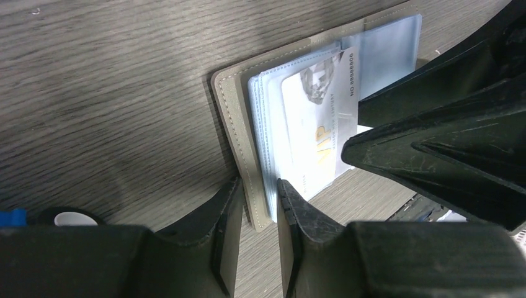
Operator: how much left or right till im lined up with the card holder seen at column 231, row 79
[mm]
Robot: left 11 millimetres
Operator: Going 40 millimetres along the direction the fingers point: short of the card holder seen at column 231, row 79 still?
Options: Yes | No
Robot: No
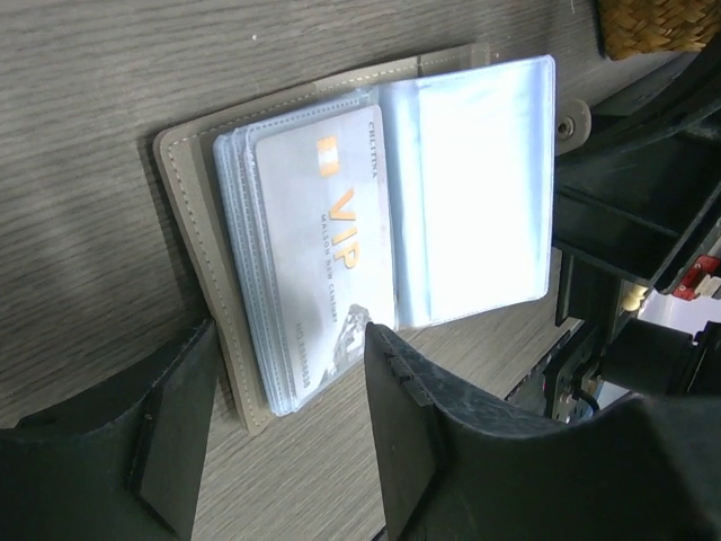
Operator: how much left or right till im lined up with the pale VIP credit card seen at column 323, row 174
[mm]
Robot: right 11 millimetres
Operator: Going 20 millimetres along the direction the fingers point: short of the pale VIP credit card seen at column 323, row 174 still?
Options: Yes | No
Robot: Yes
